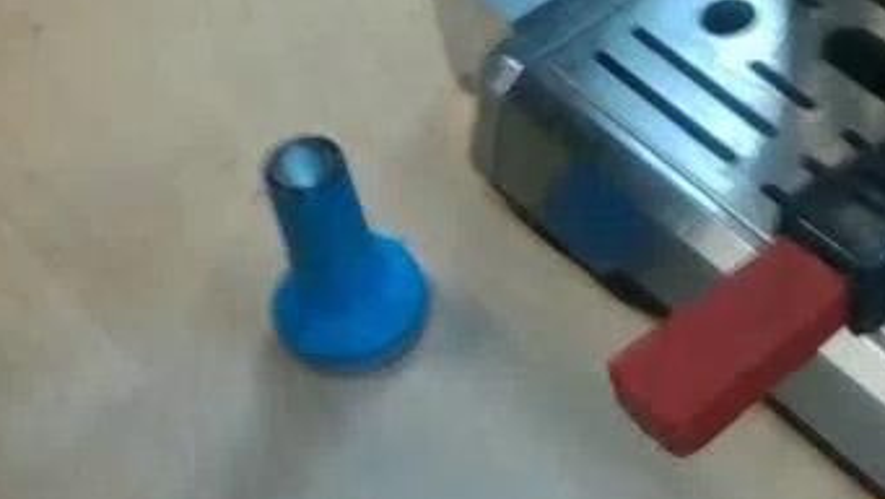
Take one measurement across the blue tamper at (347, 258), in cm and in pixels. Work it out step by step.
Actual size ~ 7.0 cm
Edges: (341, 149), (354, 370)
Size in pixels = sqrt((354 - 341)**2 + (370 - 149)**2) = 221 px
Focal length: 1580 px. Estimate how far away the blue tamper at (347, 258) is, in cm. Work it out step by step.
Depth = focal length * actual size / size in pixels = 1580 * 7.0 / 221 = 50.0 cm
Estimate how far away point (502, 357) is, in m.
0.504
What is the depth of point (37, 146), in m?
0.584
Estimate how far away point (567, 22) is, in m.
0.510
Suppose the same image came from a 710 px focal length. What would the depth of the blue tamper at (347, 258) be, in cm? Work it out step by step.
Depth = focal length * actual size / size in pixels = 710 * 7.0 / 221 = 22.5 cm
